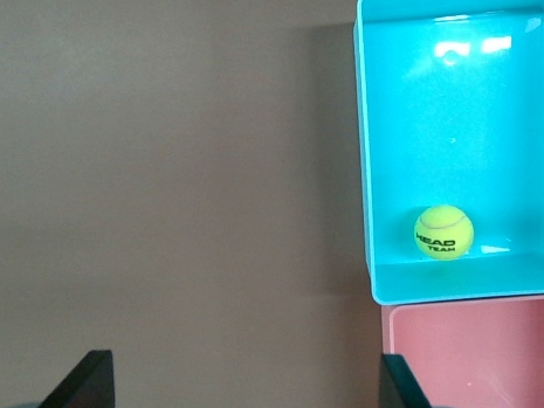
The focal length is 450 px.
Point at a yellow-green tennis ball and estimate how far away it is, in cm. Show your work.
Position in the image: (445, 232)
Edge pixels: (414, 232), (473, 232)
Apparent size = 473 - 414 = 59 px
Real size: about 6.5 cm
Distance = focal length * real size / apparent size = 450 * 6.5 / 59 = 49.6 cm
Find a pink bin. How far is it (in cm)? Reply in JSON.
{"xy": [517, 361], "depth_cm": 59.9}
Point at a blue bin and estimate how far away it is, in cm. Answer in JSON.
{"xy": [483, 74], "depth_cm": 53.7}
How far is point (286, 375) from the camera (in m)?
0.614
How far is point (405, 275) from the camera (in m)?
0.550
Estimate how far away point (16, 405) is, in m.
0.631
